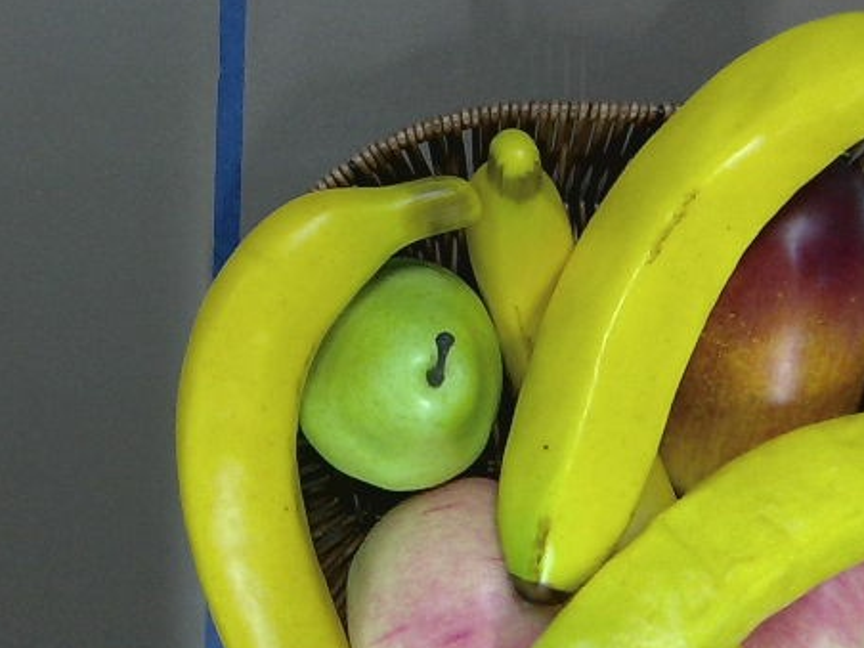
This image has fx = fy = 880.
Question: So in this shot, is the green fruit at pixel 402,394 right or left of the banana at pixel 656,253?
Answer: left

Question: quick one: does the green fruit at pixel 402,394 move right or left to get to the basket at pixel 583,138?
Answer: right

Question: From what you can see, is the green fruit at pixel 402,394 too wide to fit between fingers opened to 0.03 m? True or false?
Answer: True.

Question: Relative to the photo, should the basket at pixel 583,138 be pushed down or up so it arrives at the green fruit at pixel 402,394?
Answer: down

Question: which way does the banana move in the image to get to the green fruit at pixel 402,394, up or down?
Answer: down

